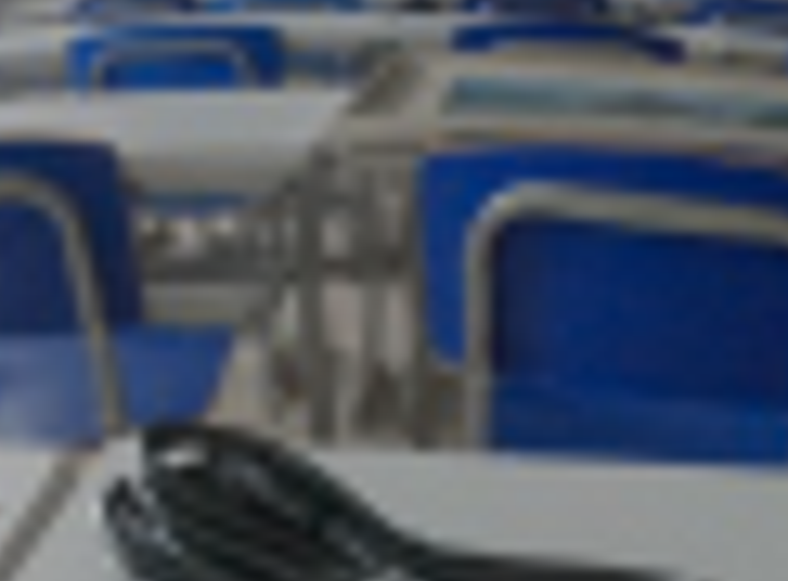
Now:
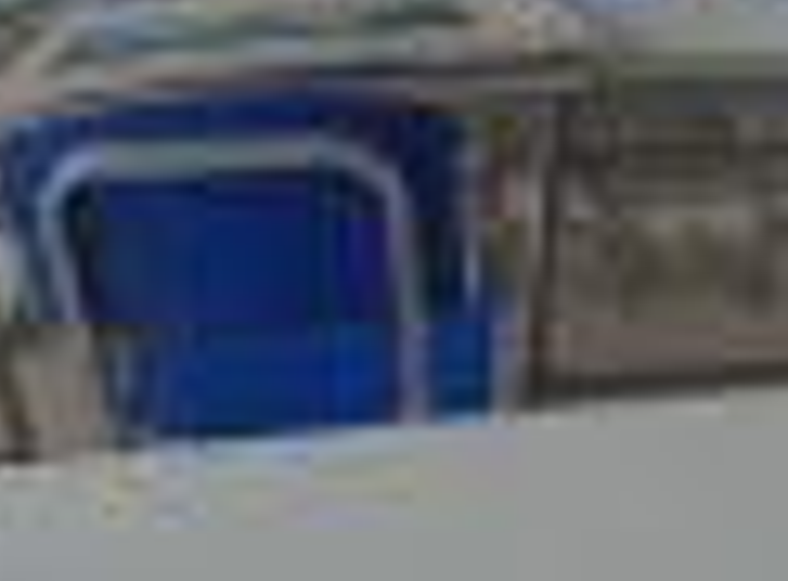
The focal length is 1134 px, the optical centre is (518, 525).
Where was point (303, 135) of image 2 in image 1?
[748, 206]
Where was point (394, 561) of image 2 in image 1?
out of view
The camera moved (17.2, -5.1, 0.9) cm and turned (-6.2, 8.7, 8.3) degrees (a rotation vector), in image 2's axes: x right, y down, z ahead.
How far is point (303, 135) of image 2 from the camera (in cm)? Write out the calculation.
Same point in image 1: (748, 206)
Lens distortion: too large to triangulate
Estimated depth ≈ 79.5 cm
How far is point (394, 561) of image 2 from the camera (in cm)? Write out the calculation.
Same point in image 1: out of view, so can't triangulate
Estimated depth ≈ 39.6 cm
